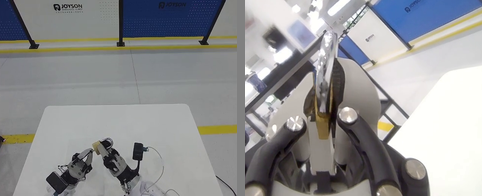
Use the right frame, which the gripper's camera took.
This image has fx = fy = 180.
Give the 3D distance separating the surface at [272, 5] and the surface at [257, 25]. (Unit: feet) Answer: 7.4
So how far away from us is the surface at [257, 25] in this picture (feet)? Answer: 14.5
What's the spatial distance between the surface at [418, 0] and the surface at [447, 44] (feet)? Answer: 2.4
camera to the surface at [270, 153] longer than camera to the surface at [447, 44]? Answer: nope
